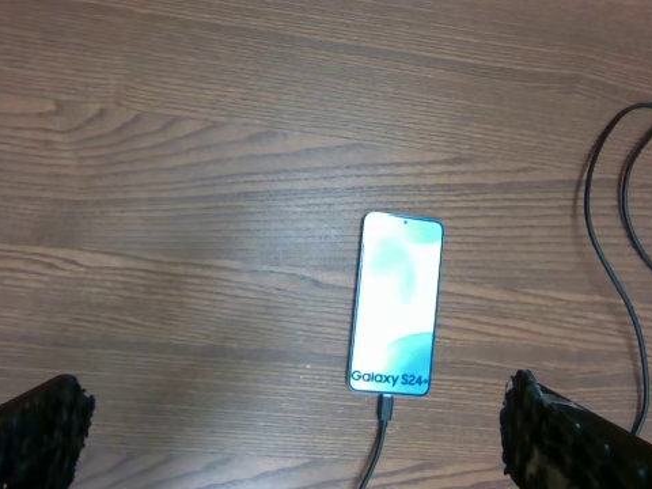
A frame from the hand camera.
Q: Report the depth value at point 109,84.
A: around 14.6 inches
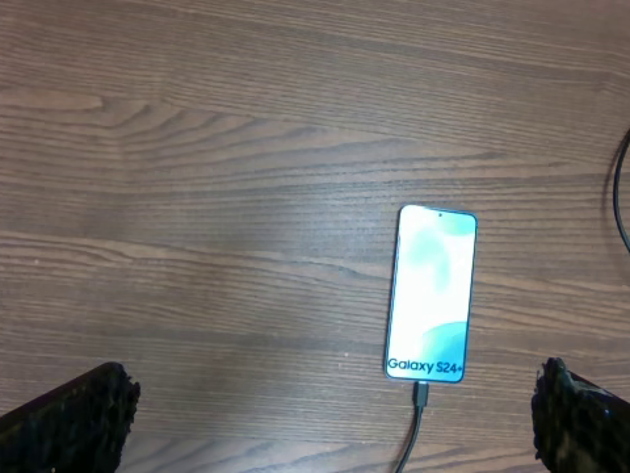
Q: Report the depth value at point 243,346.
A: around 15.0 inches
